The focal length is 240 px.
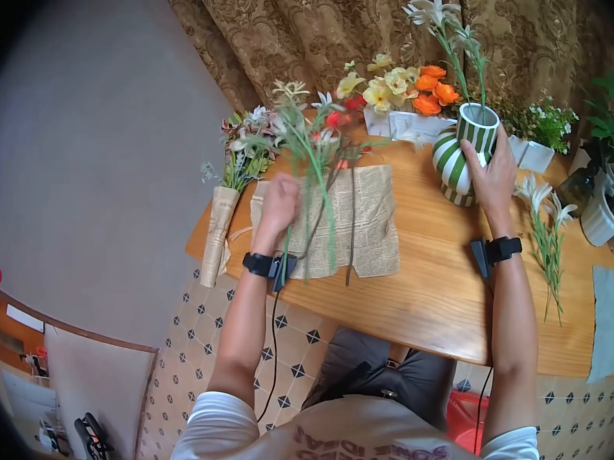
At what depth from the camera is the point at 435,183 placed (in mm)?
460

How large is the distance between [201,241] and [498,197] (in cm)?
71.1

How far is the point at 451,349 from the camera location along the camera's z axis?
30.8cm

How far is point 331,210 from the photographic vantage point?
51.6cm

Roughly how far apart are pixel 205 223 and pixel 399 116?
59.4cm

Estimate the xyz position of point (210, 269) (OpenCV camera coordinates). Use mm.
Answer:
(-235, 93, 534)

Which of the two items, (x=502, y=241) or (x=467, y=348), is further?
(x=467, y=348)

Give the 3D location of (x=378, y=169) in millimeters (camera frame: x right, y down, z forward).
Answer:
(165, -142, 525)

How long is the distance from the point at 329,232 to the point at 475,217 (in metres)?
0.31

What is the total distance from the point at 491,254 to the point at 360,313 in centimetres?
25.4

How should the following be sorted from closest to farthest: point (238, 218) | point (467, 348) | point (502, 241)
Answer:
point (502, 241) → point (467, 348) → point (238, 218)

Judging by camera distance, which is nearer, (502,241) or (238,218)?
(502,241)

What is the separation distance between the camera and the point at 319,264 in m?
0.47

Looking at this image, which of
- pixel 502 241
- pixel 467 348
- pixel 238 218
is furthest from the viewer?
pixel 238 218

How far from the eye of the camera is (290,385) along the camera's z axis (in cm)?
104.9

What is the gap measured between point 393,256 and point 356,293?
96 mm

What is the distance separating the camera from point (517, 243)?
0.26 metres

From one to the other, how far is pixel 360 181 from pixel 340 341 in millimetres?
399

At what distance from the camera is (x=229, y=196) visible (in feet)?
1.93

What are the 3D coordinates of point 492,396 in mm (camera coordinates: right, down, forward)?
(264, 241, 196)

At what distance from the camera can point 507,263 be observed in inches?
10.18

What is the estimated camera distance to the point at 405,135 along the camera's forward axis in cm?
47.7
